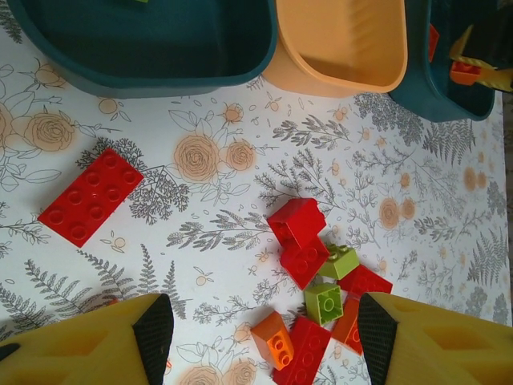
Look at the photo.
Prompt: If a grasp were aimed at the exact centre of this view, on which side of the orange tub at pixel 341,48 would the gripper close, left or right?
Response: Left

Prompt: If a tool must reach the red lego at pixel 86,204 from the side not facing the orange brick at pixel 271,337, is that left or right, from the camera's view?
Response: Left

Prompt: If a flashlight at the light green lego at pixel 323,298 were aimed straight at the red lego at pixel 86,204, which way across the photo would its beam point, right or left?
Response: Left

